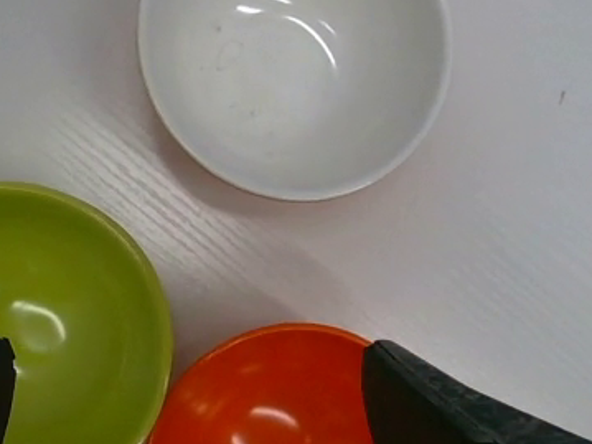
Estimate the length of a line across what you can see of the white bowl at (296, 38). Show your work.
Real size ≈ 11.5 cm
Opposite edges: (139, 41), (449, 41)
Size in pixels = 449 − 139 = 310 px
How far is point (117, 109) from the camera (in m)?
0.282
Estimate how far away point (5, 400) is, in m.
0.147
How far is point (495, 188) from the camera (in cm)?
29.8
